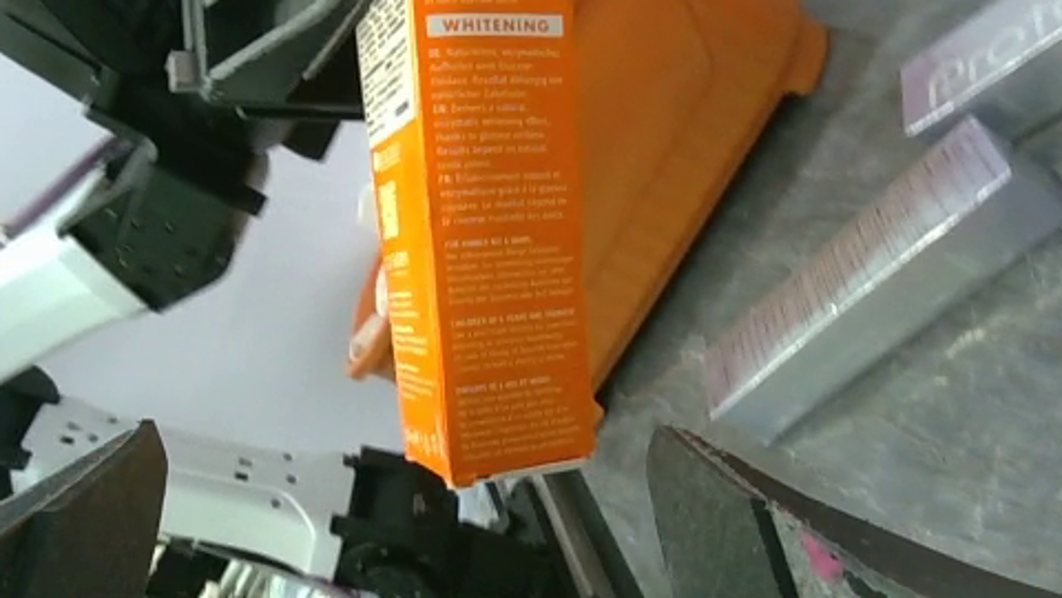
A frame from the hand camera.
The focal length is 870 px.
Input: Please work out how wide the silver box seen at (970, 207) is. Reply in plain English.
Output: About 5.4 cm, judging by the image.
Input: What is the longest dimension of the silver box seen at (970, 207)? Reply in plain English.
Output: It comes to about 16.9 cm.
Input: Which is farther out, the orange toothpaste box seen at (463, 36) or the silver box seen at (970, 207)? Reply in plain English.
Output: the silver box
